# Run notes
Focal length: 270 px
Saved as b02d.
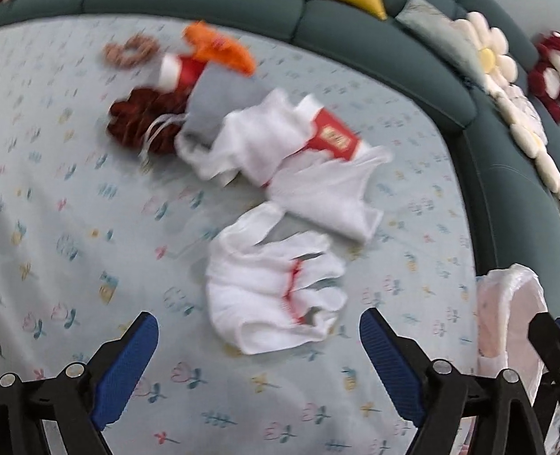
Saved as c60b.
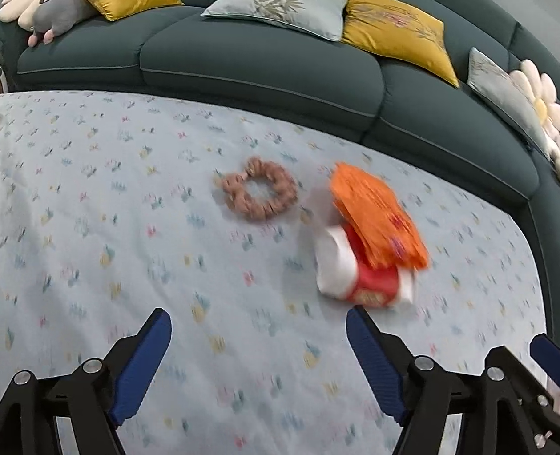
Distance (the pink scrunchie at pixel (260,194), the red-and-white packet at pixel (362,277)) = 13 centimetres
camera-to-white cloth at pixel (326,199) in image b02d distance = 24 centimetres
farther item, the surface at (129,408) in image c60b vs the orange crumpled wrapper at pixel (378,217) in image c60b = The orange crumpled wrapper at pixel (378,217) in image c60b
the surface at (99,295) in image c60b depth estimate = 19 centimetres
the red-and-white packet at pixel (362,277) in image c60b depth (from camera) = 20 centimetres
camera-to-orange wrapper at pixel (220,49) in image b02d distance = 22 centimetres
